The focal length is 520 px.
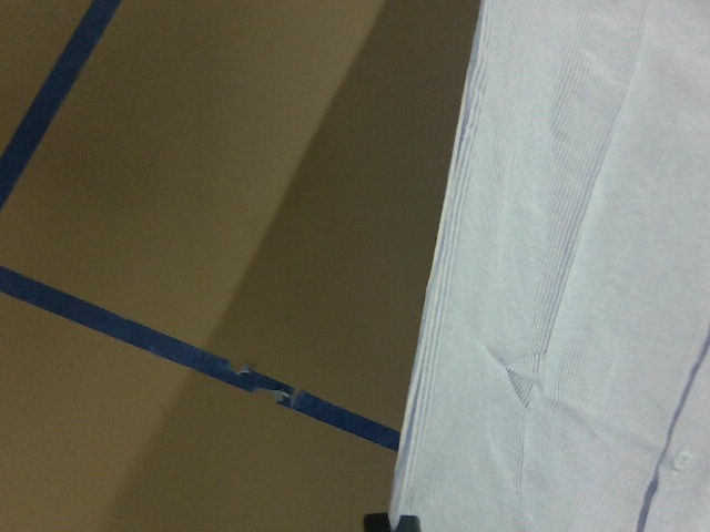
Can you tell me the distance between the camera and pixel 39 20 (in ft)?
0.71

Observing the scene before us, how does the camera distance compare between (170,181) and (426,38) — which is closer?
(170,181)

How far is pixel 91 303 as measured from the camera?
22.4 centimetres

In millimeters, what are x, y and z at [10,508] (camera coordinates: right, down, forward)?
(-147, 102, 218)

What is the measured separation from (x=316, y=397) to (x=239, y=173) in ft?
0.37

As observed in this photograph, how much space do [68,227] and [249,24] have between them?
4.83 inches

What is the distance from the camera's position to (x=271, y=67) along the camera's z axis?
24.4 centimetres

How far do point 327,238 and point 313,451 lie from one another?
0.10 m

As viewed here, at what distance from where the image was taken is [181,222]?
0.23 meters

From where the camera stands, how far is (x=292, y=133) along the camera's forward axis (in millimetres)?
247

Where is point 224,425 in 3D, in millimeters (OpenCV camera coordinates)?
(-61, 73, 241)

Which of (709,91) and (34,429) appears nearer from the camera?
(34,429)

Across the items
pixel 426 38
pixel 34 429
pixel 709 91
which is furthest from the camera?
pixel 709 91

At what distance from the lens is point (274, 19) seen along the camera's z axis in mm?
244

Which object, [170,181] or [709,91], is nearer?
[170,181]

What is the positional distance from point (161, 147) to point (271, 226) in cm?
6.0

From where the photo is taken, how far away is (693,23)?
1.001 ft

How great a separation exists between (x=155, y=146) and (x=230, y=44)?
0.06 metres

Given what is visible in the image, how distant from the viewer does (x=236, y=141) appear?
0.787 feet

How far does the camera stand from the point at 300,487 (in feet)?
0.83

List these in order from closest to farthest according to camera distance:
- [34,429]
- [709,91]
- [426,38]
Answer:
[34,429]
[426,38]
[709,91]

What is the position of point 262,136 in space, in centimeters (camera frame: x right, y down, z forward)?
(-4.4, -6.2, 24.3)

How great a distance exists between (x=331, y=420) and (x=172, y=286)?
10.0 centimetres
